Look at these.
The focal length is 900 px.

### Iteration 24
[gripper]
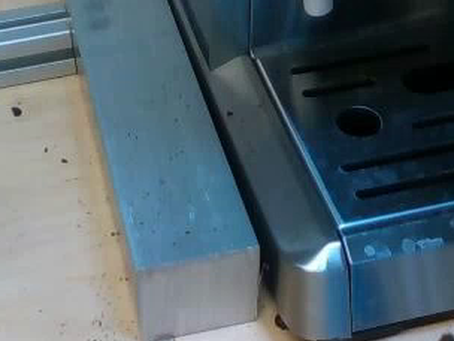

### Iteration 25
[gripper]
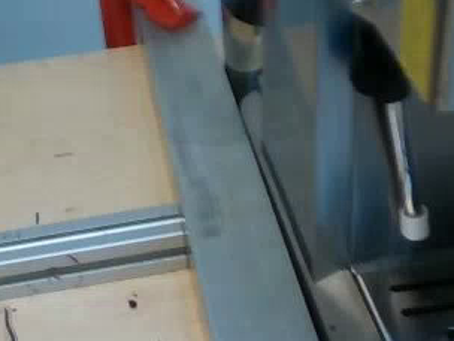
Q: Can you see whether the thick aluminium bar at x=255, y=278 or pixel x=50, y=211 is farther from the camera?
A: pixel x=50, y=211
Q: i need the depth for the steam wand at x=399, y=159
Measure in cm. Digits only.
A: 41.8
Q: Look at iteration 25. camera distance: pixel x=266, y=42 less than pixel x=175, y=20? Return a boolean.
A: True
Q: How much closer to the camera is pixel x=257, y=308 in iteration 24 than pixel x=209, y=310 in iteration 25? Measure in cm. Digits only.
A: 6.9
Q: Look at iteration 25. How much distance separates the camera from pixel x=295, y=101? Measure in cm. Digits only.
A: 44.6
